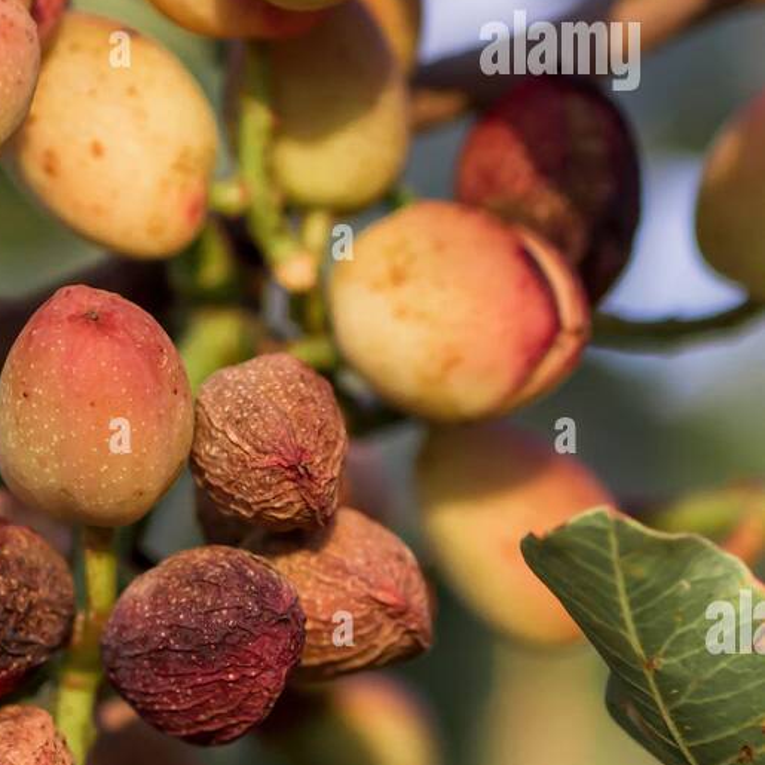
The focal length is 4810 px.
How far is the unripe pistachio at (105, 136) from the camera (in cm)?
44.7
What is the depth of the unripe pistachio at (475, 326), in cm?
45.1
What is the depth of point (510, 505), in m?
0.48
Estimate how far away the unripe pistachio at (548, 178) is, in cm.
46.8
